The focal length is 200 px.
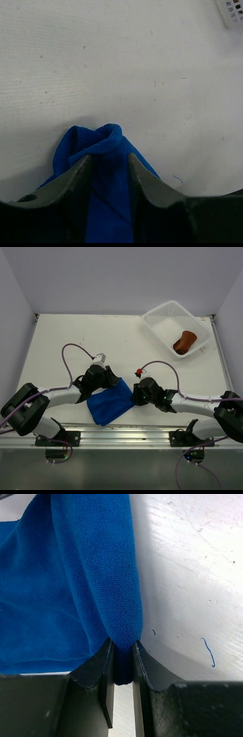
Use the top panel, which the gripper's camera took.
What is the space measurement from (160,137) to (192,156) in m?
0.08

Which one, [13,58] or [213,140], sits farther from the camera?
[213,140]

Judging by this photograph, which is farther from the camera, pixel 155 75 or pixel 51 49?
pixel 155 75

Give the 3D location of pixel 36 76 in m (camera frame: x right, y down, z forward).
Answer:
(-0.072, -0.038, 0.167)

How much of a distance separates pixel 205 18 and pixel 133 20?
163 mm

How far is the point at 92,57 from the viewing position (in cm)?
20.0

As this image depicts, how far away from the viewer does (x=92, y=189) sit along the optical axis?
0.17 m

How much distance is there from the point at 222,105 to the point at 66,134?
29.3cm

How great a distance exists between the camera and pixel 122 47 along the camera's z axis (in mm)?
222

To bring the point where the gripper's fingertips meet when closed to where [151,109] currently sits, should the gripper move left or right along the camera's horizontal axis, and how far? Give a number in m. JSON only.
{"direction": "right", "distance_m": 0.046}

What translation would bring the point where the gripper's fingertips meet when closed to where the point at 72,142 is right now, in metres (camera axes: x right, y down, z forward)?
(-0.035, -0.007, 0.026)

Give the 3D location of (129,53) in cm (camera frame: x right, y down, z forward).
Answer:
(0.9, -7.8, 22.8)

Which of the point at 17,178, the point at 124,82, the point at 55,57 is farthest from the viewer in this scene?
the point at 124,82

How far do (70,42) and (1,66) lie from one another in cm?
6.5

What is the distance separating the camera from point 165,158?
25.9cm

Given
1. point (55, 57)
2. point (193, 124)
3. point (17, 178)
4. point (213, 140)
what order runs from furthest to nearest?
point (213, 140)
point (193, 124)
point (55, 57)
point (17, 178)

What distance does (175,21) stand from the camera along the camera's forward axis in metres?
0.28

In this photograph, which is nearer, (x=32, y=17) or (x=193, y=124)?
(x=32, y=17)

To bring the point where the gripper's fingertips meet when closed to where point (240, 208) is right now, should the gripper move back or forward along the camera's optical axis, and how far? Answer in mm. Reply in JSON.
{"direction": "back", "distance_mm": 116}

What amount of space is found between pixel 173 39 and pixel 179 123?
11.8cm

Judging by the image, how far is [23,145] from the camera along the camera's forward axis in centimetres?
16.0

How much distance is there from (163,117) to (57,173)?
15.2 centimetres

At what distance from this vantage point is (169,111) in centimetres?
26.6

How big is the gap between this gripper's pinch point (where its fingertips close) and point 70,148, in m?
0.04

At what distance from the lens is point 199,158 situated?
1.003 feet

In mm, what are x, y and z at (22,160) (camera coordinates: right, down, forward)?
(-80, 32, 159)

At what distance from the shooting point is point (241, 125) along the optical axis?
395 millimetres
